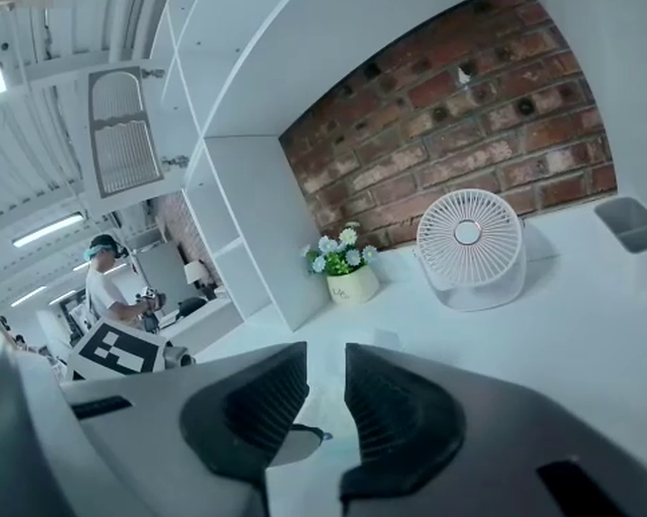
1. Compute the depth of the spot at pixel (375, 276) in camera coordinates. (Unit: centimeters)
50.0 cm
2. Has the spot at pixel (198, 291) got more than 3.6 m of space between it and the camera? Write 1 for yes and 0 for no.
0
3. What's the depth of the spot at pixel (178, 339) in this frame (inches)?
37.0 in
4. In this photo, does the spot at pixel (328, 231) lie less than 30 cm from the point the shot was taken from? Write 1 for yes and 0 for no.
0
